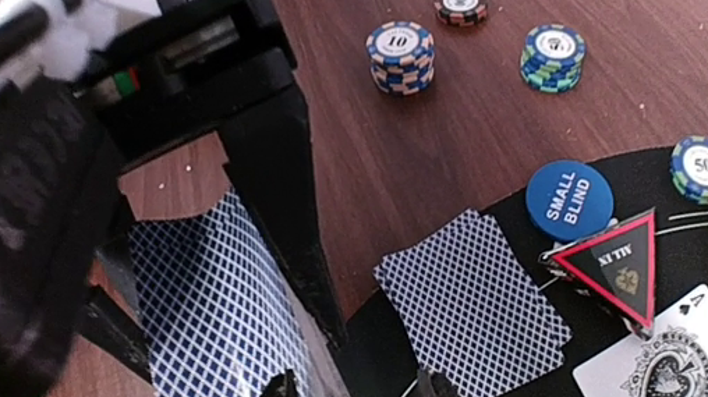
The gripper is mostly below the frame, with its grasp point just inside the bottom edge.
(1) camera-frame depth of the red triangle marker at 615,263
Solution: 19.6 cm
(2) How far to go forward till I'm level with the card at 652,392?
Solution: 4.2 cm
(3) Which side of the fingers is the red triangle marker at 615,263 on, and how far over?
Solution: 12.3 cm right
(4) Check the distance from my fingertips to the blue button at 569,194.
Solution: 18.0 cm
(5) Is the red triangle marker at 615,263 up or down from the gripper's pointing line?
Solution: down
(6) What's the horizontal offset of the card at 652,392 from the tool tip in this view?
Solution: 13.4 cm right
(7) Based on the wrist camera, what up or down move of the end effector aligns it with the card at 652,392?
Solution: 8.2 cm down
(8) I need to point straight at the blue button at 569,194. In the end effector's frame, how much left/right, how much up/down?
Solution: 11.2 cm right, then 3.1 cm down
